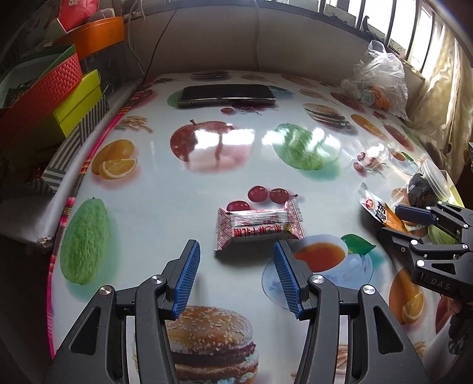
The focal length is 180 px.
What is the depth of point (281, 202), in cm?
16.3
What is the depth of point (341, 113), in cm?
28.7
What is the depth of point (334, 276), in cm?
12.4
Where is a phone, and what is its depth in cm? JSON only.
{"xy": [214, 94], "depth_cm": 26.9}
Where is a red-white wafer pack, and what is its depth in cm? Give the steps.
Location: (278, 223)
Edge pixels: (216, 229), (302, 218)
Span in the image = sqrt((302 - 216)**2 + (229 - 218)**2) = 87 px
True span ~ 7.0 cm
Depth = focal length * true span / span in the image = 180 * 7.0 / 87 = 14.5 cm
